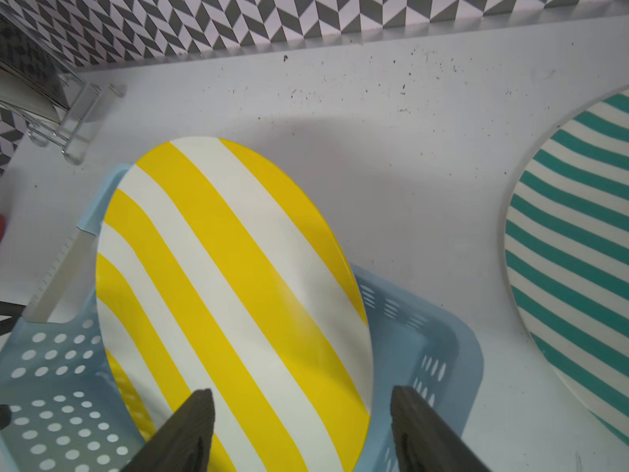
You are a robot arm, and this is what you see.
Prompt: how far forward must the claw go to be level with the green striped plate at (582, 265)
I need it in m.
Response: 0.095

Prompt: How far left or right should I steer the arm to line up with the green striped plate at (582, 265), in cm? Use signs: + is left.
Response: -20.4

